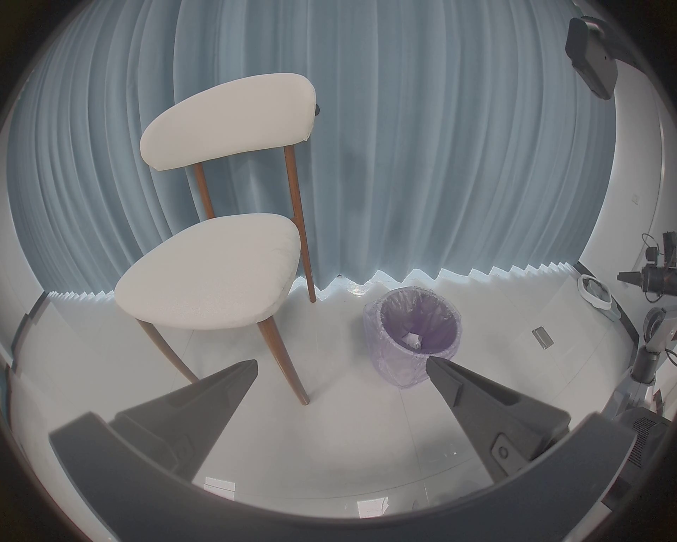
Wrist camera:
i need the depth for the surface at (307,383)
58.5 cm.
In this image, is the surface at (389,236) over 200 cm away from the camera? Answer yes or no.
No.
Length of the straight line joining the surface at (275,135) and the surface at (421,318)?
66.6 cm.
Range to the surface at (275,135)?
35.3 cm.
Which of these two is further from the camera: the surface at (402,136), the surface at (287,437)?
The surface at (402,136).
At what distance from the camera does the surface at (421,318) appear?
56.1 cm.
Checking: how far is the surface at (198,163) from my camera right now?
40.7 cm.
